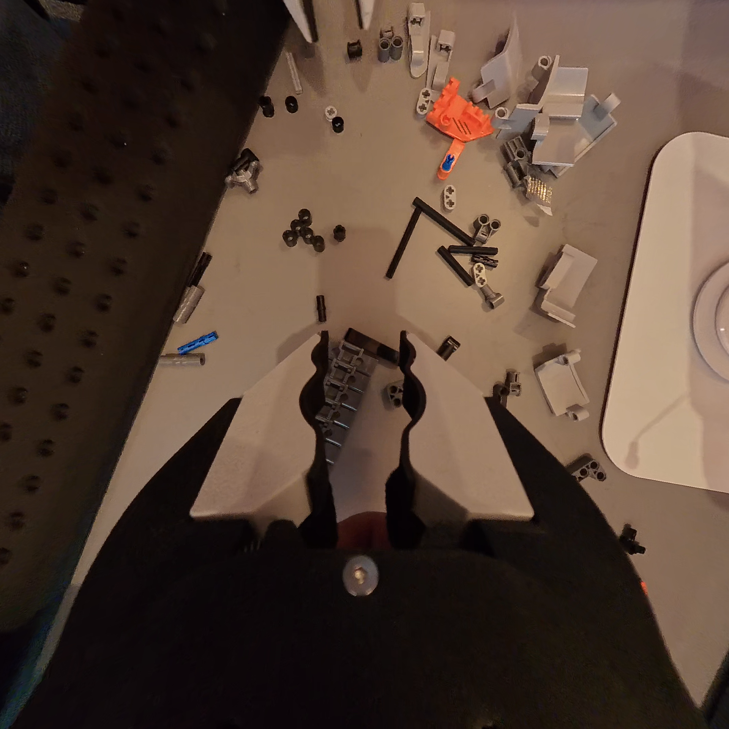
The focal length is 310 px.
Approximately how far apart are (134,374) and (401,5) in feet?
0.93

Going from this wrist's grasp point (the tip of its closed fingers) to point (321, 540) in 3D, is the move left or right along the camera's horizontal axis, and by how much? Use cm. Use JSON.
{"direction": "left", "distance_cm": 2.8}

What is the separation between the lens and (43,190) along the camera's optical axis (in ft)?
0.55

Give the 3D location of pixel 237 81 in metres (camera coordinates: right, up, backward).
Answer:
(-0.072, 0.161, -0.174)

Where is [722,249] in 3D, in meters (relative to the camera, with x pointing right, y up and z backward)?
(0.234, 0.075, -0.200)

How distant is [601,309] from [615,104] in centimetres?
11.6

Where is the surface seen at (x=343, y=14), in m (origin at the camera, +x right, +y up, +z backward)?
(-0.013, 0.220, -0.192)

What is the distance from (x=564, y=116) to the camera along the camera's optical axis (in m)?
0.19

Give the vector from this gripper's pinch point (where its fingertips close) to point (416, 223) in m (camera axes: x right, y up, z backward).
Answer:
(0.032, 0.074, -0.041)

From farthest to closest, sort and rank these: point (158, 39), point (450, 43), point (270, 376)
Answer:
point (450, 43) > point (158, 39) > point (270, 376)

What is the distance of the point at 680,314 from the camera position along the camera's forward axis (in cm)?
20.0

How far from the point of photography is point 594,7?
0.20 m

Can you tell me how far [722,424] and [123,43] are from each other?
0.43 m

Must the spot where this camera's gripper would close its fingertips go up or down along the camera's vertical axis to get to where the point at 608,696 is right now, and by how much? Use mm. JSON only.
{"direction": "down", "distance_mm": 57}

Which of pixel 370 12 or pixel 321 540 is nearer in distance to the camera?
pixel 370 12

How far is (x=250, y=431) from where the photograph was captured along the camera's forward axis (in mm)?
81

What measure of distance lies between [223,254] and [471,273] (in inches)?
6.22

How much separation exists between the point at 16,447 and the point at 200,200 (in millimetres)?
170

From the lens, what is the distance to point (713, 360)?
19.7 centimetres

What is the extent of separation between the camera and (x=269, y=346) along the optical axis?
0.636 ft

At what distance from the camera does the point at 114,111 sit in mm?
167

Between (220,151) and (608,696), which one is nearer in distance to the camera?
(608,696)

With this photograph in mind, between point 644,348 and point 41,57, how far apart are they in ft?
1.41

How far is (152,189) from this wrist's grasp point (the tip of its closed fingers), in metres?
0.14

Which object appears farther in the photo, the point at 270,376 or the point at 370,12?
the point at 370,12

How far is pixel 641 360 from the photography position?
20.0cm

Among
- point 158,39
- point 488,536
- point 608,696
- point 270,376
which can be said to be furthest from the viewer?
point 158,39
